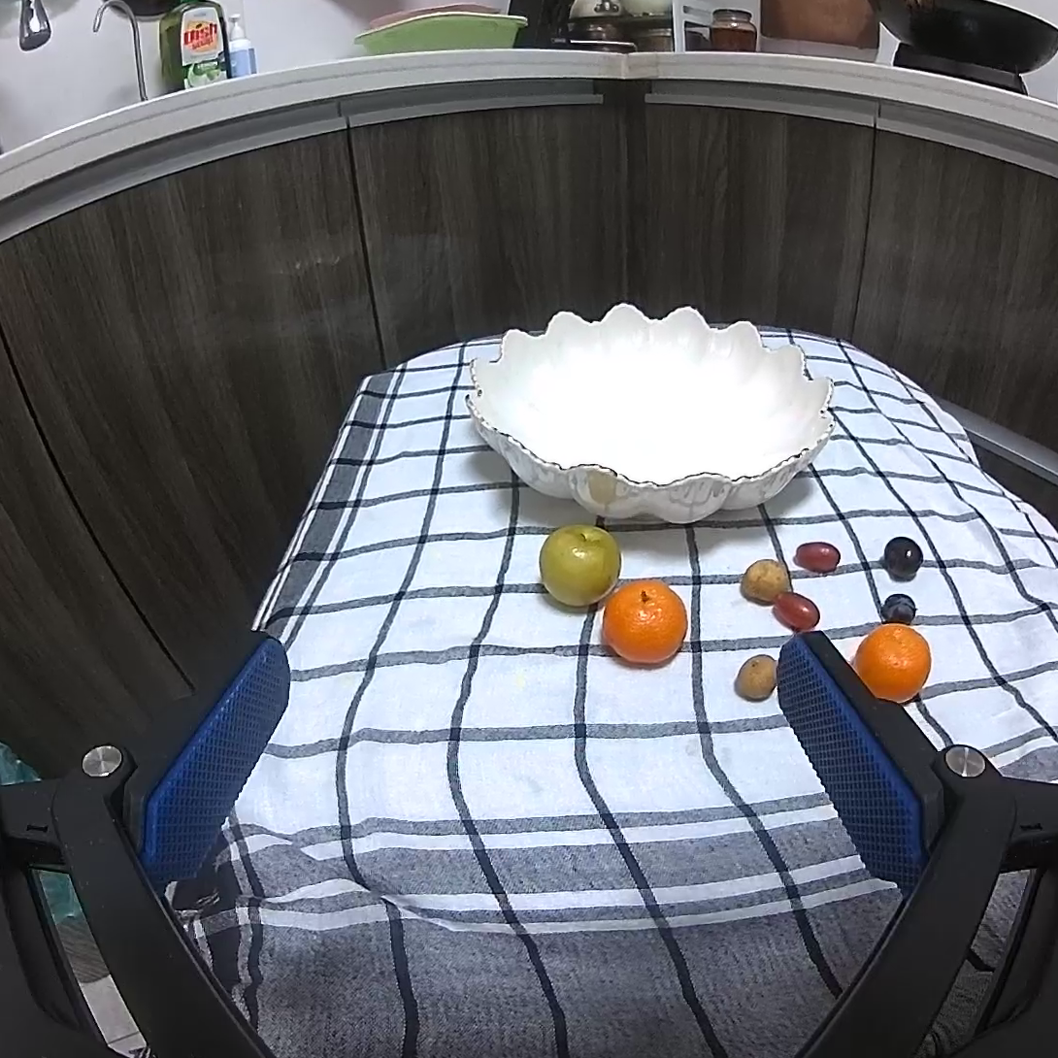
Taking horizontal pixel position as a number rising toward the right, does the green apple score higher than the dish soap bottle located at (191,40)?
yes
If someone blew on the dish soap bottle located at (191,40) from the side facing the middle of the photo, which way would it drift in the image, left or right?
left
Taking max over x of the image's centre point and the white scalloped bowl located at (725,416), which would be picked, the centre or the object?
the object
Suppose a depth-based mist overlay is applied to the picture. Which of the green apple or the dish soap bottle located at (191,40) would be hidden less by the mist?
the green apple
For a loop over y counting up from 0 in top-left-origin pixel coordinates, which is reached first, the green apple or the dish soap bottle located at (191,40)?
the dish soap bottle
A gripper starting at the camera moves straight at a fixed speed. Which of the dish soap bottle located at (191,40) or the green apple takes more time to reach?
the dish soap bottle
